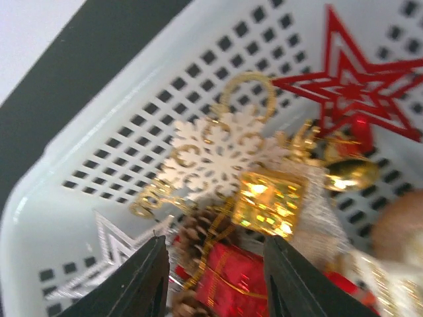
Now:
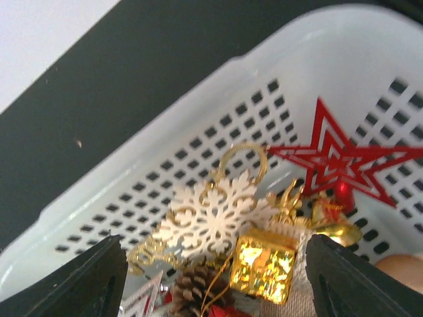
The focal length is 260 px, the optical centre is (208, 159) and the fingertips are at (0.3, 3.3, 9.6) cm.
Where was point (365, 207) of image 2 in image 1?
[387, 146]
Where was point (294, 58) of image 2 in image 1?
out of view
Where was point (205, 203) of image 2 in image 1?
[209, 141]
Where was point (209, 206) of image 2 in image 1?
[213, 144]
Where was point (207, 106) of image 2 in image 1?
[202, 24]
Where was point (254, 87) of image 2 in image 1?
[255, 2]
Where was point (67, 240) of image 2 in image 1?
[73, 176]
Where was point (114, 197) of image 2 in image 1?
[113, 131]
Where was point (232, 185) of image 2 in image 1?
[235, 120]
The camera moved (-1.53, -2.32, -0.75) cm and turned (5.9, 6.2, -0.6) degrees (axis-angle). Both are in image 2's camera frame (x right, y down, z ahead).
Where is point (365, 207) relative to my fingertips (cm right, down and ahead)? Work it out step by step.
Same point in image 1: (387, 146)
Lens distortion: small
Corrected for the turn = (387, 146) rotated by (-5.9, -6.2, 0.6) degrees = (348, 174)
Parallax in y = 174 - 207 = -33 px
Pixels from centre = 174 - 159 = 15 px
Depth = (focal length · move down - pixels from centre · move ahead) / parallax = (260 · (-2.32) - 15 · (-0.75)) / (-33) = (-603.2 - (-11.25)) / (-33) = -591.95 / (-33) = 17.9 cm
Right of the camera ≈ 11.0 cm
Down from the camera ≈ 3.4 cm
Offset = (right, down, depth) - fingertips = (11.0, 3.4, 17.9) - (0.3, 3.3, 9.6) = (10.7, 0.1, 8.3) cm
If I closed now, would that point be between the fingertips? no
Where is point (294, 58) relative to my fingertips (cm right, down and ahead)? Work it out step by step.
Same point in image 1: out of view, so can't triangulate
Estimated depth ≈ 13.0 cm
Right of the camera = (x - centre x) · depth / focal length = (294 - 208) · 13.0 / 260 = 4.3 cm
Down from the camera = (y - centre y) · depth / focal length = (58 - 159) · 13.0 / 260 = -5.0 cm
Offset = (right, down, depth) - fingertips = (4.3, -5.0, 13.0) - (0.3, 3.3, 9.6) = (4.0, -8.3, 3.4) cm
If I closed now, would that point be between the fingertips? no
